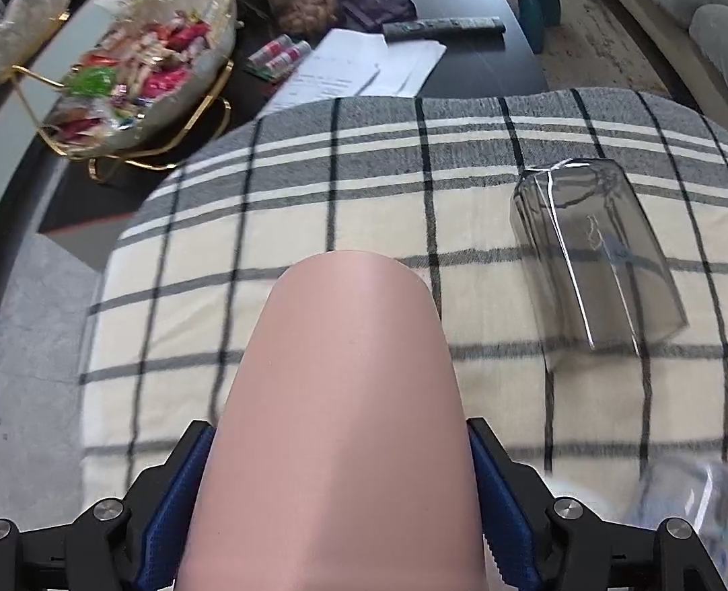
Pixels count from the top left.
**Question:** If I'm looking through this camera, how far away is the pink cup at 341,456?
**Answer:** 7.6 centimetres.

